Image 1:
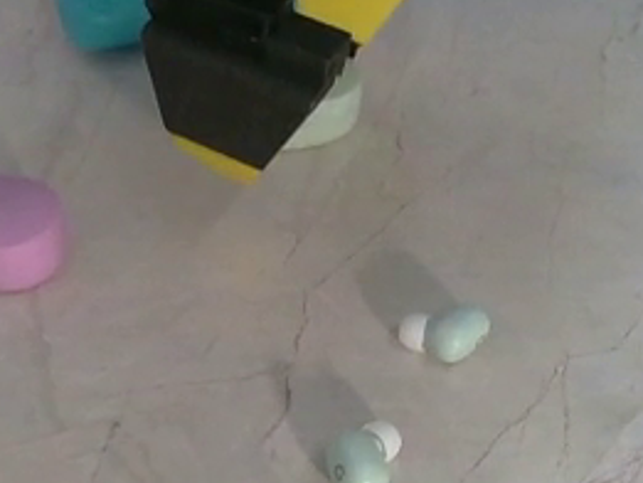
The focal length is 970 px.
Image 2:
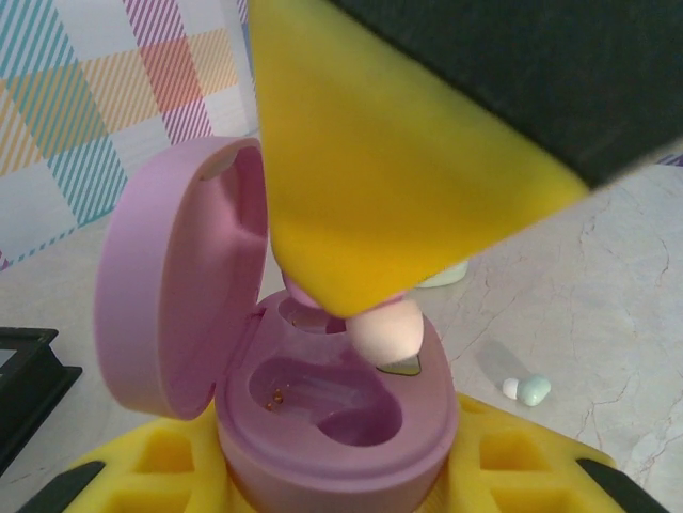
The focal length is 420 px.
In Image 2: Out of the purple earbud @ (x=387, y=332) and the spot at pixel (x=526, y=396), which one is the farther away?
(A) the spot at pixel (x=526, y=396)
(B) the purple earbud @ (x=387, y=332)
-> A
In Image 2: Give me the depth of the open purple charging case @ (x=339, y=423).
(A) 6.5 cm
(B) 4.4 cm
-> A
